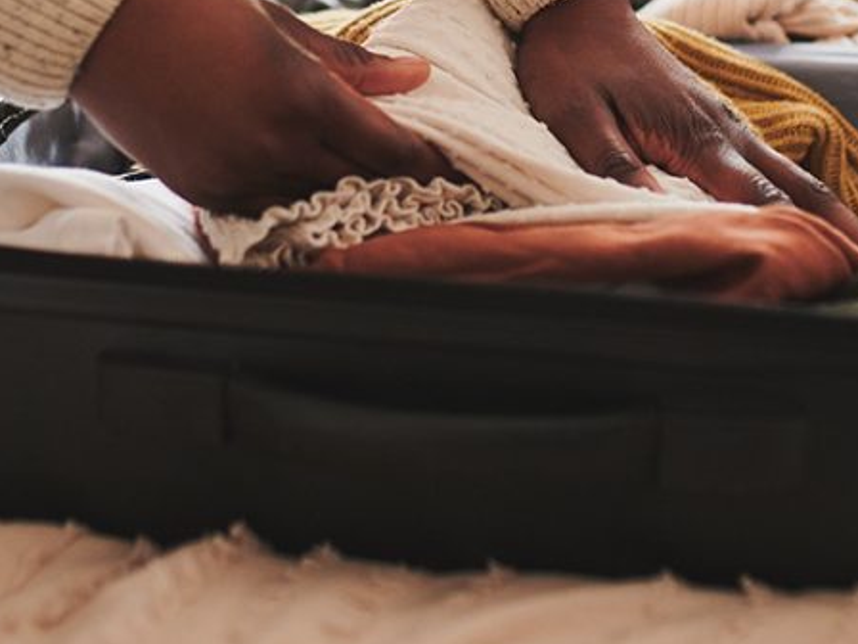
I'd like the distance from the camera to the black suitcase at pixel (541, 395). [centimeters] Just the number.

92.6

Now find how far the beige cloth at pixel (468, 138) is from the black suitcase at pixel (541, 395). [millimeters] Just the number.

166

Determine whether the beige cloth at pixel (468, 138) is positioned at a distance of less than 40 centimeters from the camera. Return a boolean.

False

